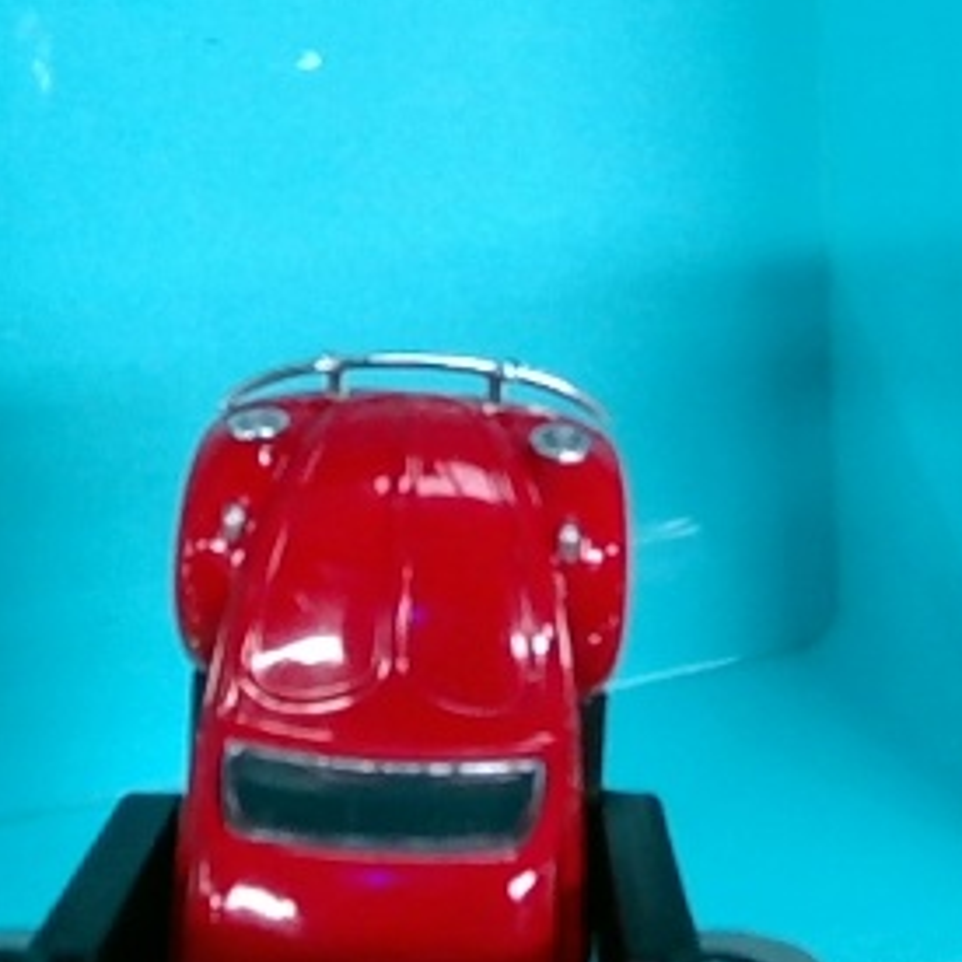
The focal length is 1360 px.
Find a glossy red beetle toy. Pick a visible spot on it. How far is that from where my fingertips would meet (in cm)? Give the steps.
Where the fingertips would meet: pixel (394, 869), depth ≈ 16.4 cm
Glossy red beetle toy: pixel (400, 578), depth ≈ 13.2 cm
Ahead = object depth − fingertip depth = 13.2 − 16.4 = -3.2 cm
Right of the fingertips ≈ 0.3 cm
Down from the fingertips ≈ -4.0 cm
Total distance = √(ahead² + right² + down²) = √((-3.2)² + 0.3² + (-4.0)²) = 5.1 cm
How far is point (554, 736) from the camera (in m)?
0.128
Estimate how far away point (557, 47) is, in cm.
27.5
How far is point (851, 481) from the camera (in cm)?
30.9
